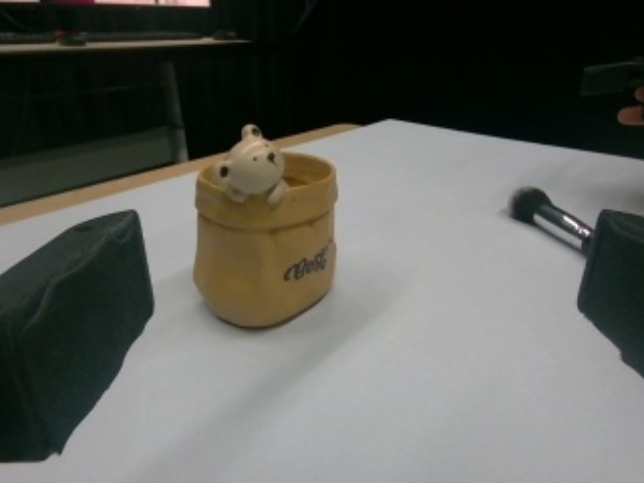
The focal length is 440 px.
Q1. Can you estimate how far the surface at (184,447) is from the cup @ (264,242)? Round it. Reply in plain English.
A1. About 10cm, straight-line.

